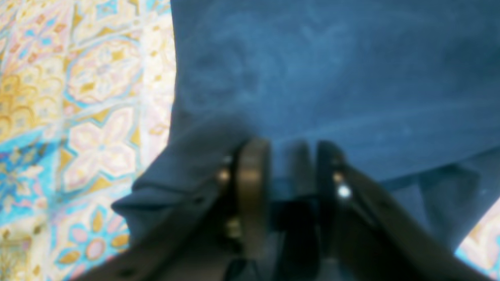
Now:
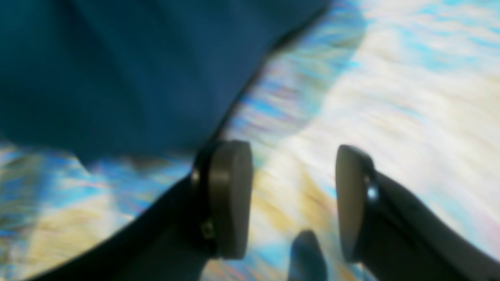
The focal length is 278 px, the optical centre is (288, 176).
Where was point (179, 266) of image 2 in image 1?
on the gripper
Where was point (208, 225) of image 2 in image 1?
on the gripper
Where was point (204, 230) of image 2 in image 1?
on the gripper
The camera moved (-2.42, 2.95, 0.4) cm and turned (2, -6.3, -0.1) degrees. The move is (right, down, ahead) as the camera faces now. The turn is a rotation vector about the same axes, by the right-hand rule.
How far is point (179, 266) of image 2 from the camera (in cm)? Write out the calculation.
Same point in image 1: it moves with the camera, so can't triangulate
Depth by eye ≈ 7.8 cm
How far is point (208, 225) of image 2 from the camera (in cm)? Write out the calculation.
Same point in image 1: it moves with the camera, so can't triangulate
Depth by eye ≈ 8.9 cm
